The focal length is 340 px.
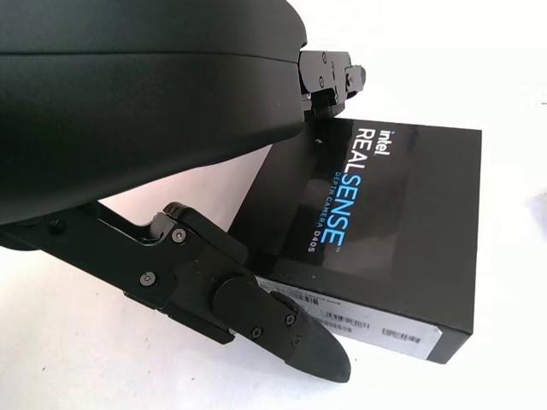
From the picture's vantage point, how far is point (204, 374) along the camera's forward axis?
0.159 meters

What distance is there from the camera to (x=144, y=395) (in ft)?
0.530

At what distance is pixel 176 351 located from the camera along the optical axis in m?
0.170

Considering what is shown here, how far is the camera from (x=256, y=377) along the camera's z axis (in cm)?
15.3

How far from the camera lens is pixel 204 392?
155 mm

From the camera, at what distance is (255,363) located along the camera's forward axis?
15.7cm
